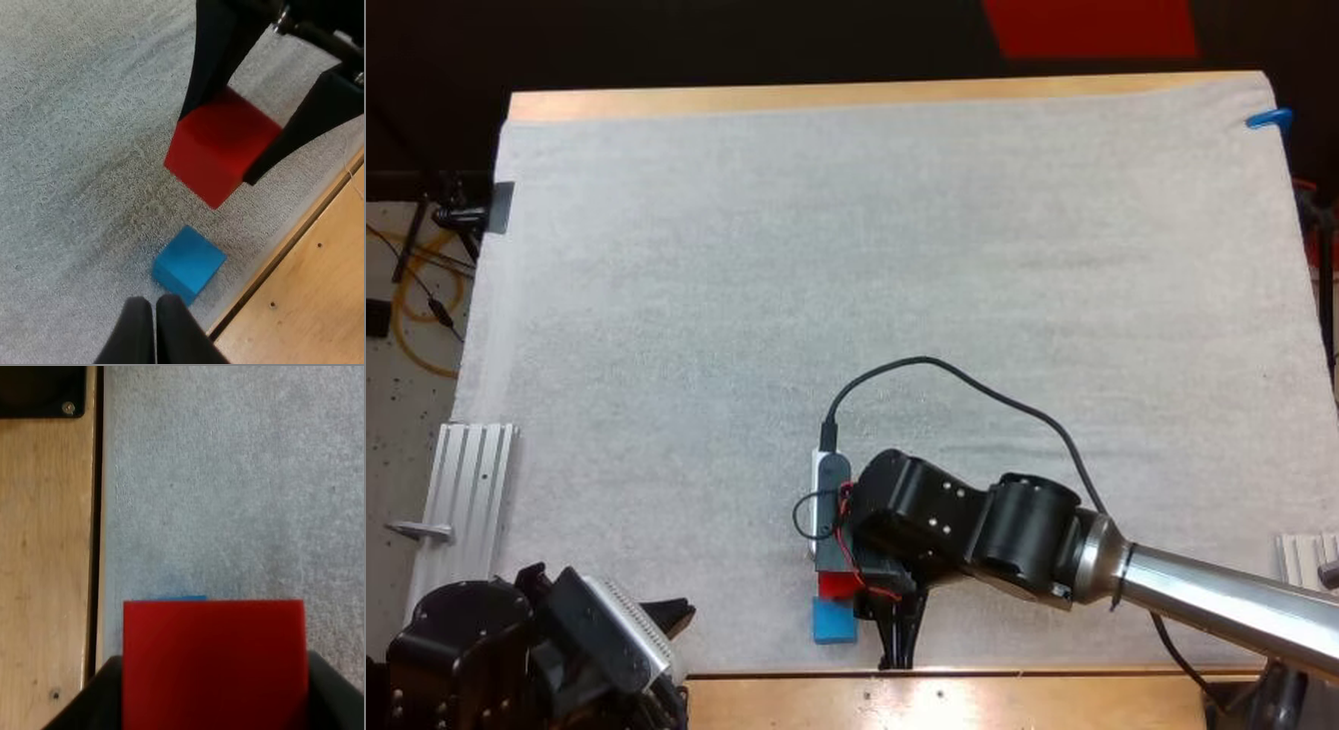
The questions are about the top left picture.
[request] How far is the red cube seen at x=224, y=146 from me, looking through this camera (m)?
[reply] 0.224
[request] How far is the blue cube seen at x=189, y=262 from me, looking through this camera (m)?
[reply] 0.339
[request] Judging by the image, how wide do you think the blue cube seen at x=189, y=262 is (m)?
[reply] 0.040
